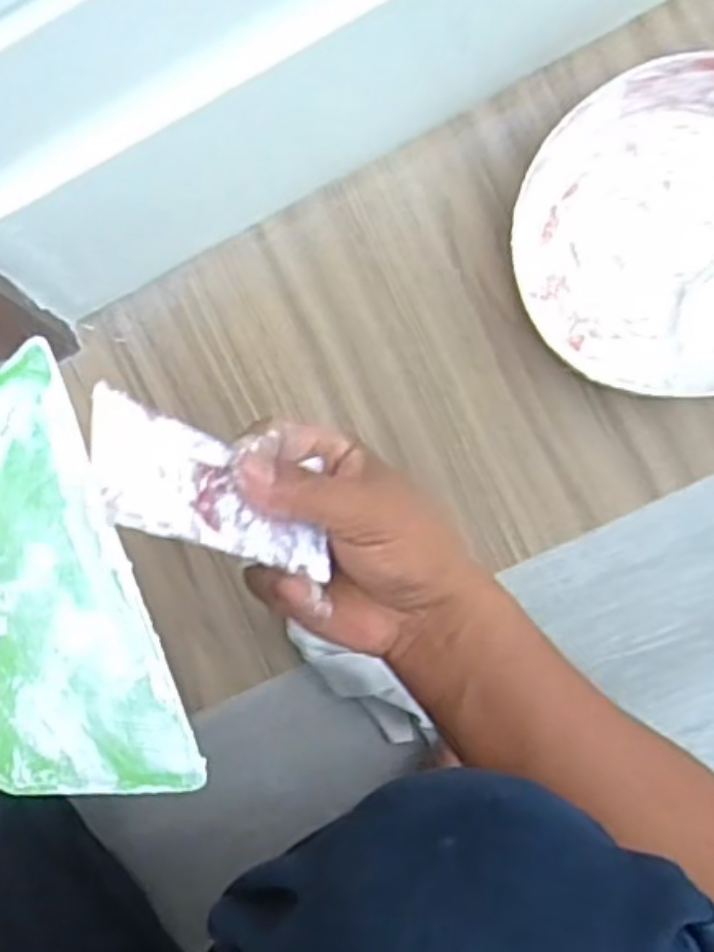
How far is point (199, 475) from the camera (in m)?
0.362
